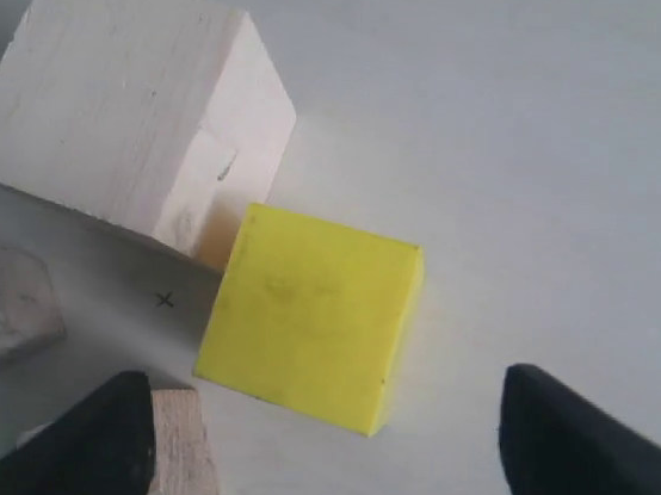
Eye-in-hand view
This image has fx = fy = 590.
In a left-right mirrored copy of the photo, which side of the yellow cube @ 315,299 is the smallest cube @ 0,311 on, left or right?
Right.

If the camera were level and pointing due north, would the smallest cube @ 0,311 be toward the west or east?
West.

